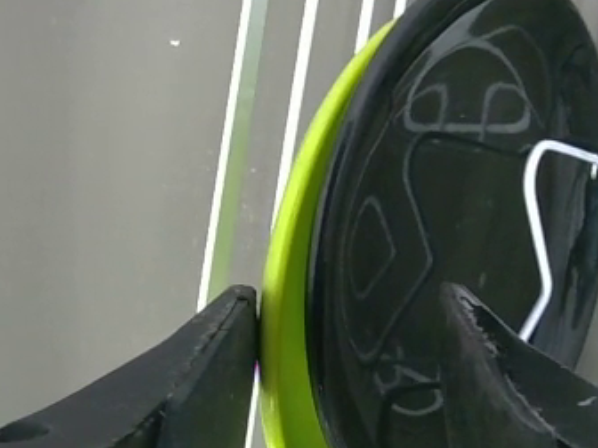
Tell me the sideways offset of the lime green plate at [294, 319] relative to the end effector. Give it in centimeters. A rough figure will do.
Probably 1 centimeter left.
